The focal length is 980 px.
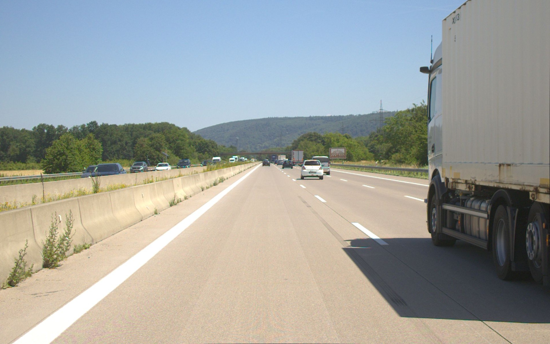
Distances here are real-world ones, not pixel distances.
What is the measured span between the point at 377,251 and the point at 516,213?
4.25m

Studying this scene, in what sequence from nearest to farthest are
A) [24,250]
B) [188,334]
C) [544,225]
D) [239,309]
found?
1. [188,334]
2. [239,309]
3. [544,225]
4. [24,250]

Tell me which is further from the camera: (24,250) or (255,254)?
(255,254)

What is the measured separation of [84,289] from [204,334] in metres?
3.13

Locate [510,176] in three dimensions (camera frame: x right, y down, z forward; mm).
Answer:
(2895, 96, 11969)

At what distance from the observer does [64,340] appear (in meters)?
8.26

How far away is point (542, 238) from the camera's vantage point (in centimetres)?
1068

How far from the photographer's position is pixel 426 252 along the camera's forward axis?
16.0 metres

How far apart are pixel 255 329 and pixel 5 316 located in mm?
2491

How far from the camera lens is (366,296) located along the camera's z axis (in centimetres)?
1094

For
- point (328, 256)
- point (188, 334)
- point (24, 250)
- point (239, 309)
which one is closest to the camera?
point (188, 334)

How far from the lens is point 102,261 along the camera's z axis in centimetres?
1449

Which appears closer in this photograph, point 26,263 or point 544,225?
point 544,225

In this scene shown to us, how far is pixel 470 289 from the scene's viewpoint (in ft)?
37.8

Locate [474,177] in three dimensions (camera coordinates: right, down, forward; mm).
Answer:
(2931, 128, 14321)

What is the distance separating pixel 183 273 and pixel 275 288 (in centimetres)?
184

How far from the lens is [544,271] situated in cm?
1066

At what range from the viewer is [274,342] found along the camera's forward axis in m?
8.18

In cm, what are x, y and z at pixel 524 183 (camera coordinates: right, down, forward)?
(292, 17, 1139)

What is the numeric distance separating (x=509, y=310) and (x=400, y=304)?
1.12 metres

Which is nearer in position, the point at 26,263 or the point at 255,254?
the point at 26,263

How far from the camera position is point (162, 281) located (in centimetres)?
1214

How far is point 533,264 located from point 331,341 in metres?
4.15
